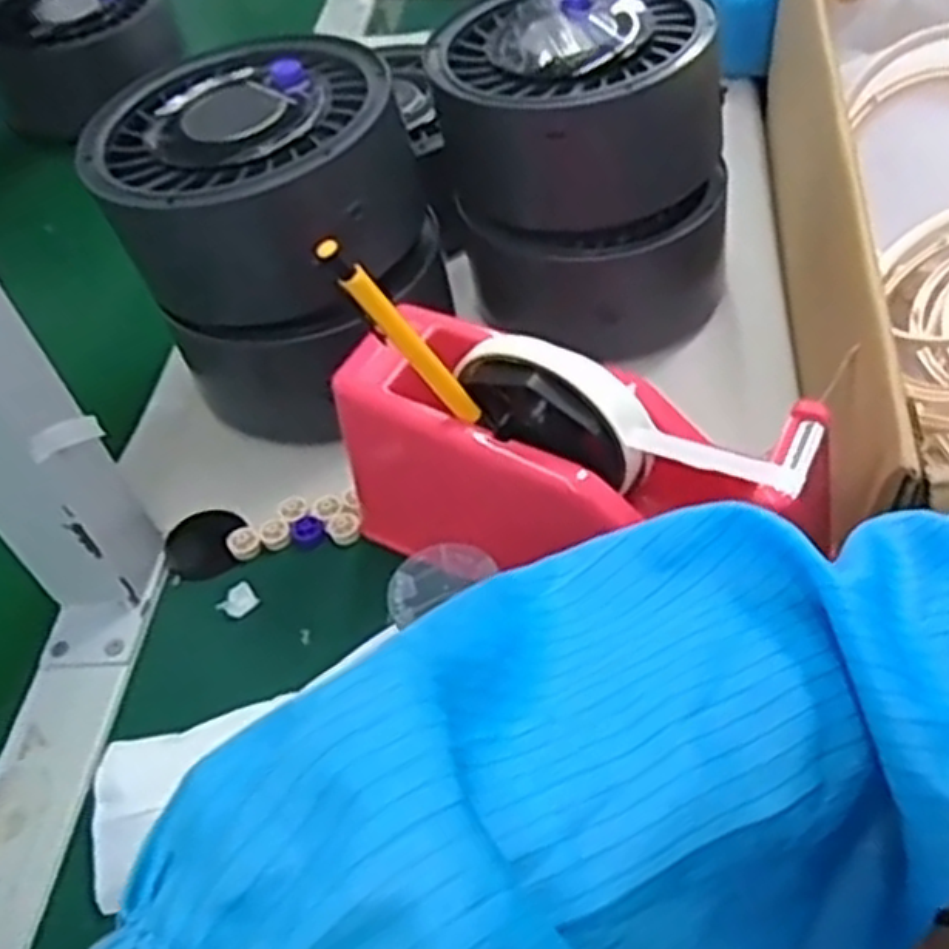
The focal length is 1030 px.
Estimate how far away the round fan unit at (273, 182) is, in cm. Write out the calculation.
Endpoints: (111, 227), (410, 139)
Real span: about 14.5 cm
Span in the image = sqrt((410 - 111)^2 + (227 - 139)^2) = 312 px
Distance from the camera = focal length * real span / span in the image = 1030 * 14.5 / 312 = 47.9 cm
